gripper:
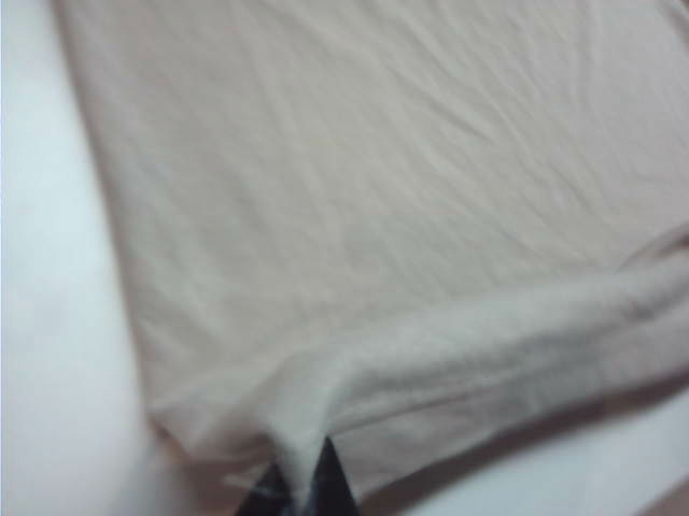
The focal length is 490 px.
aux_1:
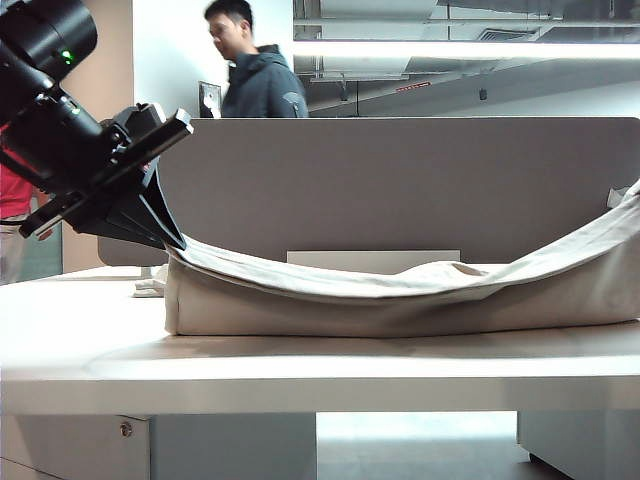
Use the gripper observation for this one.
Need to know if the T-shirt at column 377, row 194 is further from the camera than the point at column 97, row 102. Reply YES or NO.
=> YES
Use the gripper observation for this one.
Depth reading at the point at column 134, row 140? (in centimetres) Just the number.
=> 19.1
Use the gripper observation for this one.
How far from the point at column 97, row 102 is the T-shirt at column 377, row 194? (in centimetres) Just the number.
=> 12.5
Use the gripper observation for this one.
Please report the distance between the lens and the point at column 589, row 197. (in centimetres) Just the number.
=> 31.5
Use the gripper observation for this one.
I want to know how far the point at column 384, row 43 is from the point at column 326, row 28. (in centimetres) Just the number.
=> 3.4
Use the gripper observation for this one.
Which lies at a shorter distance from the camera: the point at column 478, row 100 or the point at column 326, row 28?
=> point at column 326, row 28
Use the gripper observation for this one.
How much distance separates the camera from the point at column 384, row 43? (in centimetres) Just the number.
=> 26.6
